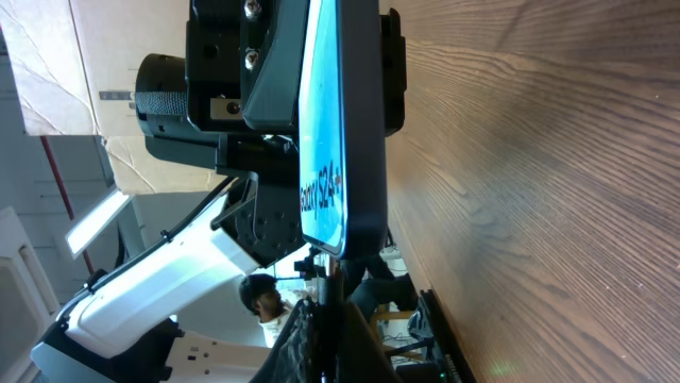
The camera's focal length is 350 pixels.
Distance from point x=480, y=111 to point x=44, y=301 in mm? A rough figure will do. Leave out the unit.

2363

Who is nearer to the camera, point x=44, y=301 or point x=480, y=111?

point x=480, y=111

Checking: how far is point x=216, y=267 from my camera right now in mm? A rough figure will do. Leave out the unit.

318

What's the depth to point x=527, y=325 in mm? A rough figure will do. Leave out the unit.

302

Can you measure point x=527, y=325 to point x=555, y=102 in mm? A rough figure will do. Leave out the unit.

191

